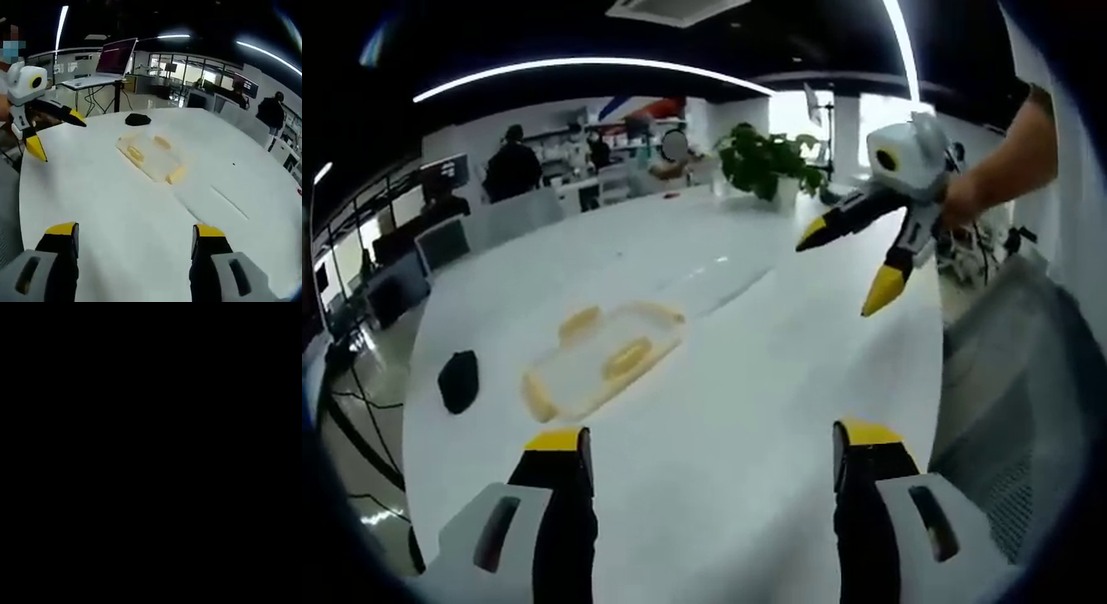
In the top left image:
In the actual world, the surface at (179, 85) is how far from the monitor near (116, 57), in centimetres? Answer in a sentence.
The estimated distance from the monitor near (116, 57) to the surface at (179, 85) is 429.4 centimetres.
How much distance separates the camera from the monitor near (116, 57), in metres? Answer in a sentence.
The range from the camera to the monitor near (116, 57) is 0.565 metres.
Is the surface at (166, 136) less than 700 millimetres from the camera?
yes
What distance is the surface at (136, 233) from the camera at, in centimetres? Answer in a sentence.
The surface at (136, 233) lies at roughly 17.8 centimetres from the camera.
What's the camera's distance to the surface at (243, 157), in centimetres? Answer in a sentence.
The surface at (243, 157) appears at a camera distance of 46.1 centimetres.
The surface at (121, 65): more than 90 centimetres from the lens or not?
no
